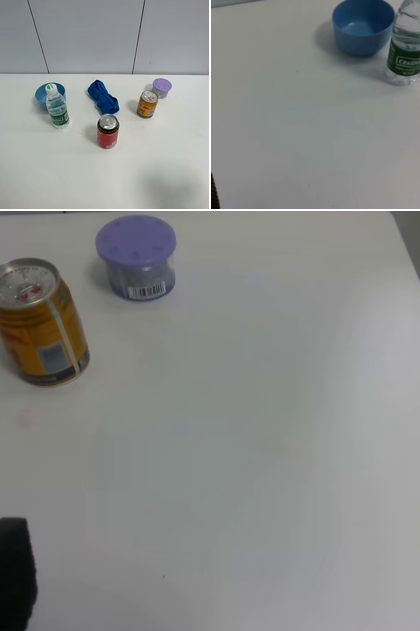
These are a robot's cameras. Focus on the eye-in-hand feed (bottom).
To get my fingers lined up with the gold can seen at <37, 323>, which way and how far do I move sideways?
left: 6.5 inches
How much more forward travel do the fingers need to be level with the gold can seen at <37, 323>?
approx. 12.4 inches
